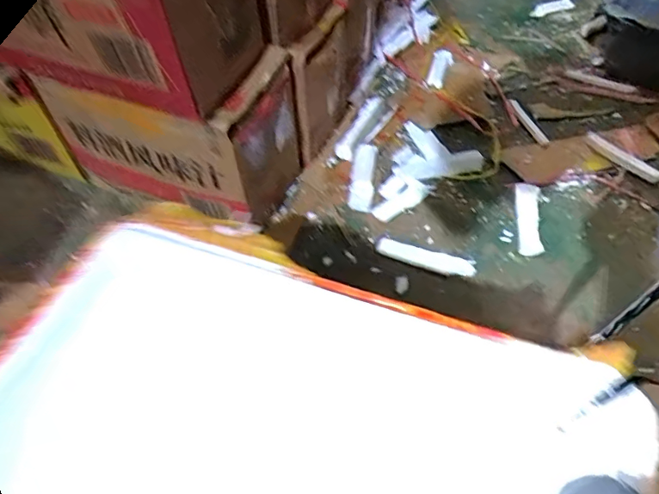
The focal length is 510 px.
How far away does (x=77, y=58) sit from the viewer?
0.567 m

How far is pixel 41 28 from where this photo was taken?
0.551 m

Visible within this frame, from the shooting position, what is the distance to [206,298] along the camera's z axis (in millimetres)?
423

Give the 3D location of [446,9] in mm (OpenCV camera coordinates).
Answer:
(264, -535, 1152)

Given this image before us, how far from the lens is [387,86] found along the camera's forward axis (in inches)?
38.81

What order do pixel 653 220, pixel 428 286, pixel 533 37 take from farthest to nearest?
pixel 533 37 → pixel 653 220 → pixel 428 286

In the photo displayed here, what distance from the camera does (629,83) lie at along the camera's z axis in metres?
0.981

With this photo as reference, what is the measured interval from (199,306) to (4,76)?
1.526ft

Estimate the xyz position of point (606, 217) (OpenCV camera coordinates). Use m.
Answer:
(0.434, -0.047, 0.805)

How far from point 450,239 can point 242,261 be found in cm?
46.4

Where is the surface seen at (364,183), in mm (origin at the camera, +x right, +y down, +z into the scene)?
(56, -101, 819)

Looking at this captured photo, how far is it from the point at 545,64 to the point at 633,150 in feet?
0.897

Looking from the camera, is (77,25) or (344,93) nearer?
(77,25)

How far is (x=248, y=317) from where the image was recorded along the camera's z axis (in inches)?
16.57

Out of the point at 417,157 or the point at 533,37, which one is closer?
the point at 417,157

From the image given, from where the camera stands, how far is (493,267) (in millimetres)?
744

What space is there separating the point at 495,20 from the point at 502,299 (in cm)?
72.3

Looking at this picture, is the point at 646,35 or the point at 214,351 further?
the point at 646,35

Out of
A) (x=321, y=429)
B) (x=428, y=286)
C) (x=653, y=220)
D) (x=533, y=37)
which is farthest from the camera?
(x=533, y=37)

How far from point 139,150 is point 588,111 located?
79.3cm

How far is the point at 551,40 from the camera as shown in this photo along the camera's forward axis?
1097 mm

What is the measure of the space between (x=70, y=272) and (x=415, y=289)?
486 mm

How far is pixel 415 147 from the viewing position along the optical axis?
0.883m
